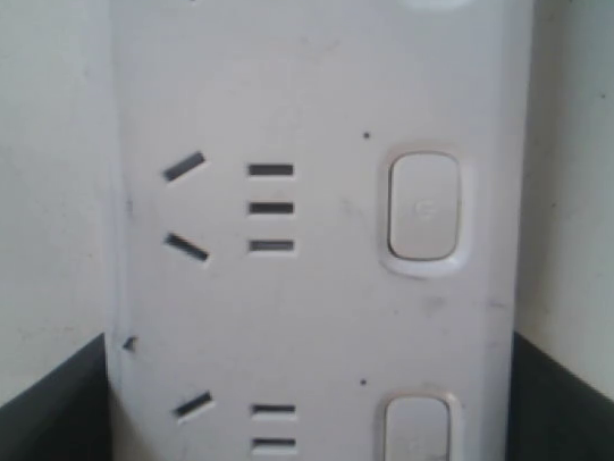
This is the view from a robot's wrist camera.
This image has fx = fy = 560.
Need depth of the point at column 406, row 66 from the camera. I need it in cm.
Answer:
About 6.8 cm.
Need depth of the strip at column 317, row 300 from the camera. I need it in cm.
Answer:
About 7.6 cm.
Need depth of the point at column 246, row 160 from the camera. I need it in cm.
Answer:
About 7.1 cm.
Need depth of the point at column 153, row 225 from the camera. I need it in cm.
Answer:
About 7.5 cm.
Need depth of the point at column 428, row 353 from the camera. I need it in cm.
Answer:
About 7.8 cm.
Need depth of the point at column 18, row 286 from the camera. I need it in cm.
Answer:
About 11.5 cm.
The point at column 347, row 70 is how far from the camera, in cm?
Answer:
About 7.1 cm.
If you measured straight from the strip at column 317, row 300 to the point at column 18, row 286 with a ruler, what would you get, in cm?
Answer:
About 7.2 cm.
